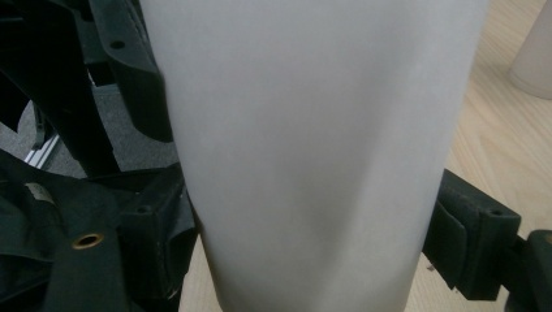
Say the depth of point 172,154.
104.1 cm

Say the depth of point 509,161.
22.8 cm

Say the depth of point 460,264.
7.1 cm

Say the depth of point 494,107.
26.8 cm

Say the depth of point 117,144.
107.9 cm

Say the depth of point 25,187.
28.4 cm

